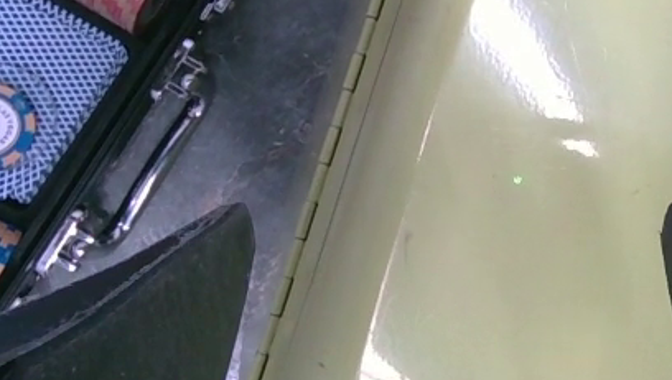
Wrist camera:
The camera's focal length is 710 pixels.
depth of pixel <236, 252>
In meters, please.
Approx. 0.144 meters
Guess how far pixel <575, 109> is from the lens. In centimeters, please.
Approx. 22.0 centimeters
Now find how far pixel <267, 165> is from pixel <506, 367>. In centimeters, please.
Approx. 21.4 centimeters
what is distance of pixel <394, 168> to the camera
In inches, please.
Approx. 8.3 inches
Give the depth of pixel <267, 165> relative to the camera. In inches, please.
Approx. 15.9 inches
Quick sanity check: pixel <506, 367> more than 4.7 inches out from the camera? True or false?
True
